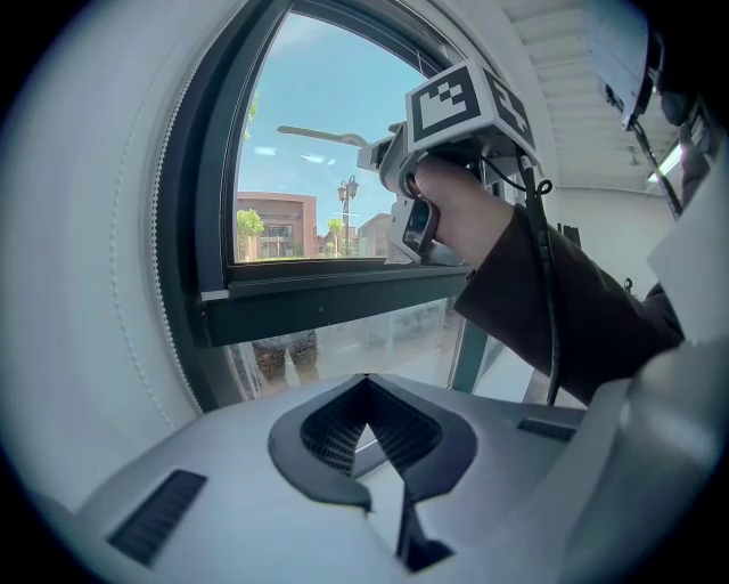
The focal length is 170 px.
How far is it from the spot at pixel (502, 366) over to the spot at pixel (423, 257)? Measure in cm. No need to be exact. Just the number.
=> 155
i need the depth for the spot at pixel (423, 257)
Measure in cm. No need to be exact. Just the number.
=> 15
distance from camera to the spot at pixel (383, 145)? Measure in cm. No need to be exact. Just the number.
=> 15
